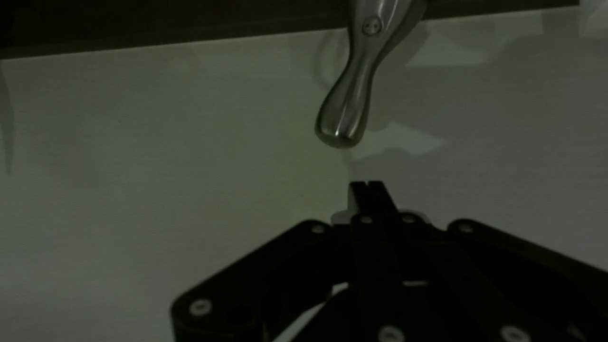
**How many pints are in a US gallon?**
Eight pints

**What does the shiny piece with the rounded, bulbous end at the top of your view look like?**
A metal handle

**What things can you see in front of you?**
A shiny metal handle, a pale flat surface, a dark strip and your black gripper

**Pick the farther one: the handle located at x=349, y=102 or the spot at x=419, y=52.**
the spot at x=419, y=52

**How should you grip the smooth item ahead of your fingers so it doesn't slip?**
Firmly, around its narrower neck

